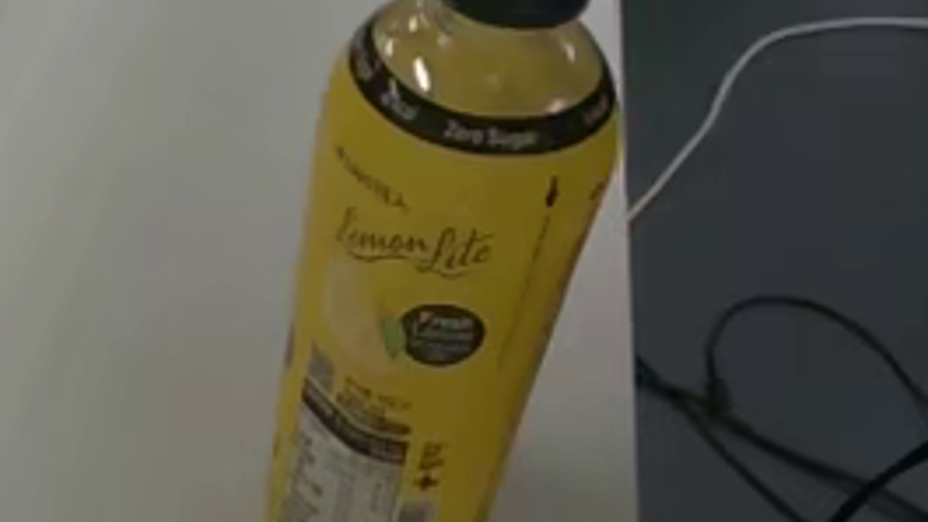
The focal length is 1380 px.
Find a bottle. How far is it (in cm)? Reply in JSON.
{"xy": [456, 176], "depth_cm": 26.6}
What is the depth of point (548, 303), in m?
0.301
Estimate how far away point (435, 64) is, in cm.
26.3
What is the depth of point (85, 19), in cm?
54.3
